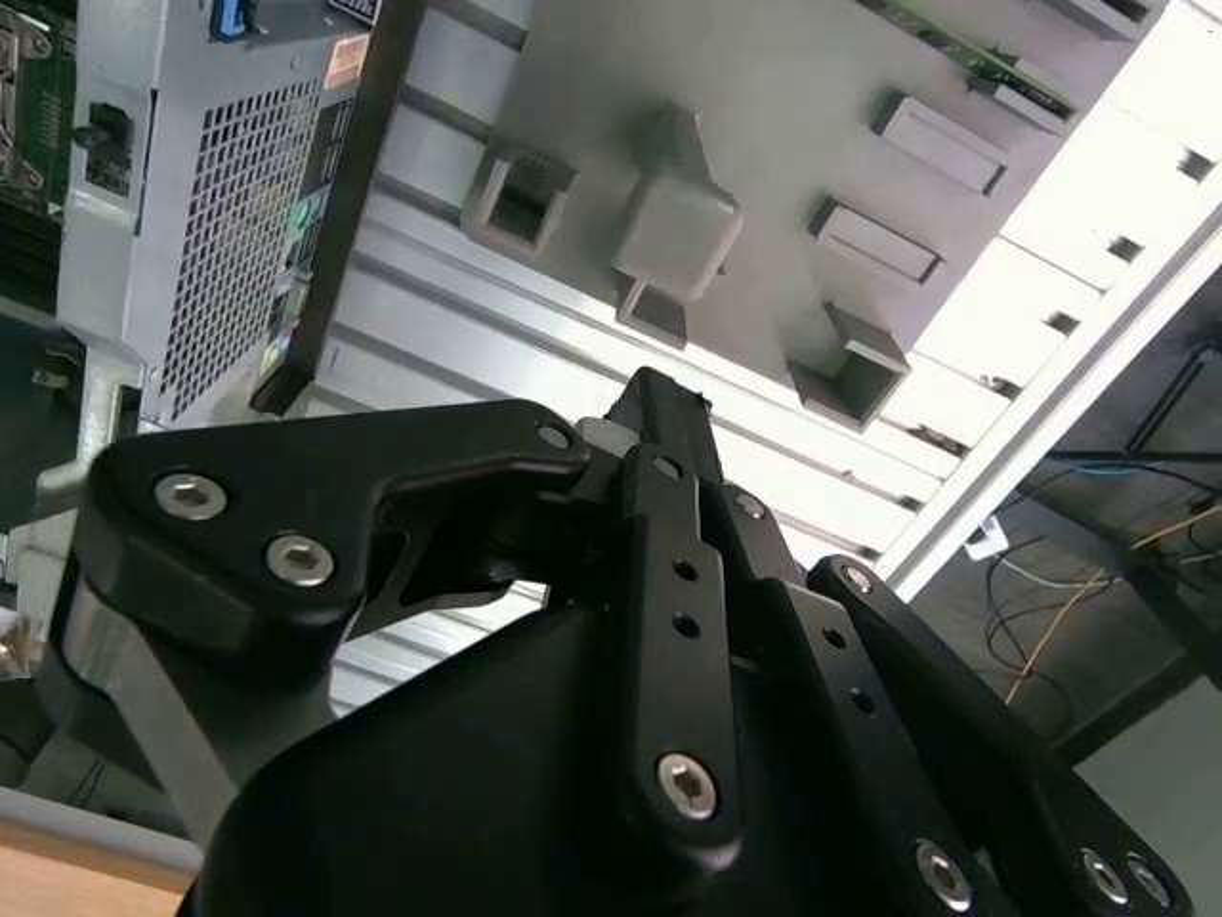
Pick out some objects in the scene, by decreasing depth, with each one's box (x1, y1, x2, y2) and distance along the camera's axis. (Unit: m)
- white plastic connector: [964, 516, 1010, 562]; 1.391 m
- grey plastic panel: [811, 201, 941, 287]; 0.323 m
- grey plastic panel: [495, 0, 1134, 380]; 0.305 m
- grey plastic panel: [874, 94, 1008, 197]; 0.299 m
- green circuit board: [857, 0, 1075, 120]; 0.280 m
- silver metal computer case: [57, 0, 369, 428]; 0.213 m

